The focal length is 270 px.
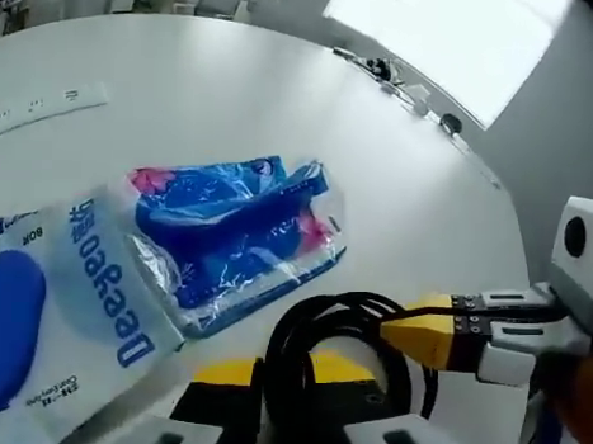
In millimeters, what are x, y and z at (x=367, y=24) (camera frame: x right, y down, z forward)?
(627, -1702, 1780)

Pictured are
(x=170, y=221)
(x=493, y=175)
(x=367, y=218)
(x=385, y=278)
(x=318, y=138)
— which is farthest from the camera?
(x=493, y=175)

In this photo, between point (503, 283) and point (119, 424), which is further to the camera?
point (503, 283)

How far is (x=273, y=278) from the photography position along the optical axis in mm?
153

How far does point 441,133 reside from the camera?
0.89 metres

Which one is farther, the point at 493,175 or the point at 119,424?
the point at 493,175

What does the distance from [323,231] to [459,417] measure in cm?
19.6

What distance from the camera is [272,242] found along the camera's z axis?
0.536ft

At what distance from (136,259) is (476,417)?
0.28 meters

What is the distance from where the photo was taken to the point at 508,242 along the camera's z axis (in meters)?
0.50

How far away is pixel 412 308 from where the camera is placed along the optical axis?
0.488 feet

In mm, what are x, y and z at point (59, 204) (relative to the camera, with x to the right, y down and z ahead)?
(-127, -12, 102)

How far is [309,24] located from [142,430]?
2.86m

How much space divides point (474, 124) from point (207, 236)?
2.07 m

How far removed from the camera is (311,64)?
2.056 ft

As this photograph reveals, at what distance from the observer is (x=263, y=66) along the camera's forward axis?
43.5cm

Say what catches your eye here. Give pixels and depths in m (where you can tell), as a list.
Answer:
- long pale strip (9,126)
- crinkled blue wrapper pack (233,235): 0.147 m
- white table (201,103): 0.257 m

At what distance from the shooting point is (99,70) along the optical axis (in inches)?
9.00
